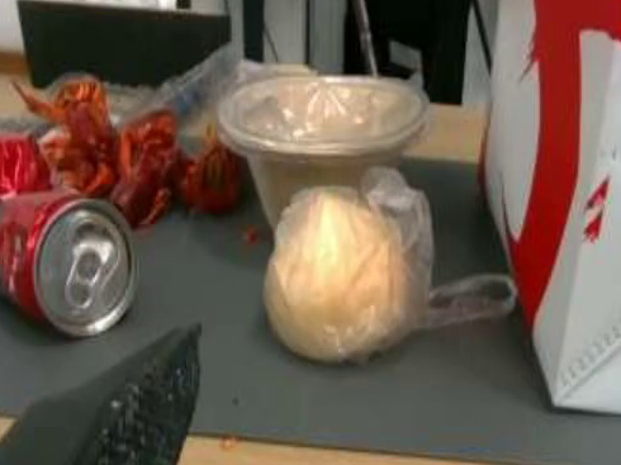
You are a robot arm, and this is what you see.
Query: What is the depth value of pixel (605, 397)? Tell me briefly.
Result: The range from the camera to pixel (605, 397) is 0.283 meters.
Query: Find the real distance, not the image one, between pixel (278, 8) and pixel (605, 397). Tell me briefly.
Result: Pixel (278, 8) and pixel (605, 397) are 1.785 meters apart.
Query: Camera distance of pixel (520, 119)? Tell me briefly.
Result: The z-distance from the camera to pixel (520, 119) is 0.352 meters.
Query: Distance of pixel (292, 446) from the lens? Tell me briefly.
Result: The distance from the camera to pixel (292, 446) is 0.281 meters.
